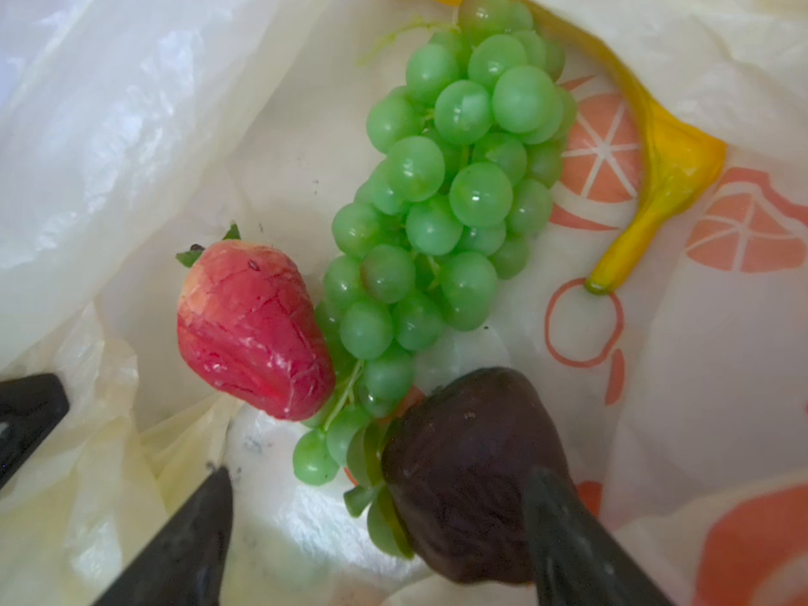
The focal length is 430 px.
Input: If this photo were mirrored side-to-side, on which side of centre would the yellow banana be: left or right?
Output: left
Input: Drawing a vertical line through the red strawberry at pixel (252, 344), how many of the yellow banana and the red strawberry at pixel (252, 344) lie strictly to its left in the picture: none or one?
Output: none
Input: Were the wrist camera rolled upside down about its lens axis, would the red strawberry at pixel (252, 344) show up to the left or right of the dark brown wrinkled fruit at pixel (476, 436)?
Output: right
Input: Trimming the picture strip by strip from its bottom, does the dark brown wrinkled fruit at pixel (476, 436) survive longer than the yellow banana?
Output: no
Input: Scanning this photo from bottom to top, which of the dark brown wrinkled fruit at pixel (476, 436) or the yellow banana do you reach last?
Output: the yellow banana
